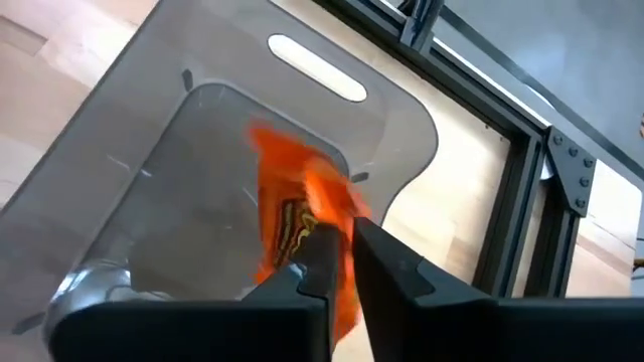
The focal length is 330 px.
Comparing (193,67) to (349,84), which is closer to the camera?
(193,67)

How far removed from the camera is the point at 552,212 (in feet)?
0.92

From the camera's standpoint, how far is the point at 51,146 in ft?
0.58

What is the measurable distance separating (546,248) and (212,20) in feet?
1.02

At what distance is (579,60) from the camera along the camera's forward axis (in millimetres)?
1599

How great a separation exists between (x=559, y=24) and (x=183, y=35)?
6.575ft

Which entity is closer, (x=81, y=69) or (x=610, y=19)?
(x=81, y=69)

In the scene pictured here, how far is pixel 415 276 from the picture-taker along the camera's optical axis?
67 millimetres

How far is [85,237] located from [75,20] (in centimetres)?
12.7

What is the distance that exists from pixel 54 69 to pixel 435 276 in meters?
0.22

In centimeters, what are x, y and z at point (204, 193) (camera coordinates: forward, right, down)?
(19.9, -7.0, 0.9)

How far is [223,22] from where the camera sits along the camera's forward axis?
0.22 metres

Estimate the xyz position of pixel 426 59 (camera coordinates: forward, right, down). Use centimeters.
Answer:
(24.8, 8.0, -9.0)

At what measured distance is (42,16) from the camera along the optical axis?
0.18 meters

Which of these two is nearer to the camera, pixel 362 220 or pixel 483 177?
pixel 362 220

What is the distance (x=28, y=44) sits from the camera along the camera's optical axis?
18.1cm

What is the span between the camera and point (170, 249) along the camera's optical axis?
0.616 feet
